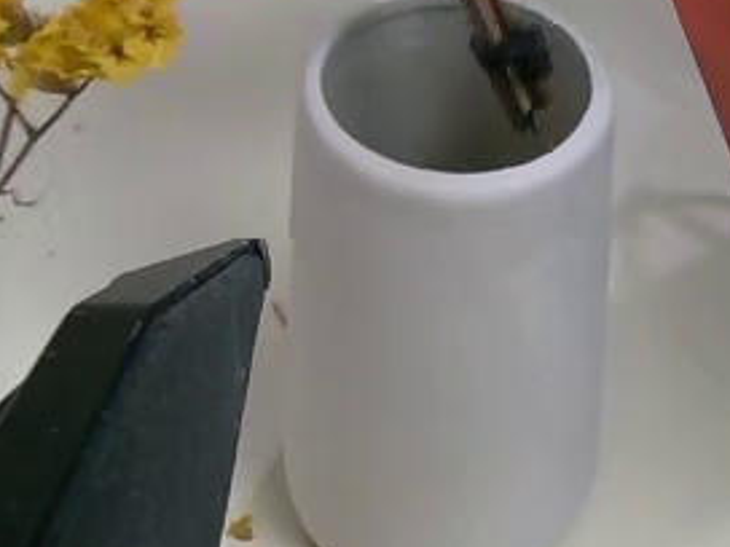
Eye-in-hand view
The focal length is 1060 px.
Comparing how far point 304,79 and point 422,529 are from the camera, the nearer is point 304,79.
In this image, the depth of point 489,467 is roughly 23.4 centimetres.
Comparing how far point 481,248 and point 119,478 are from the camera, the farther is point 481,248.
Of point 530,534 and point 132,320, the one sitting further away is point 530,534.
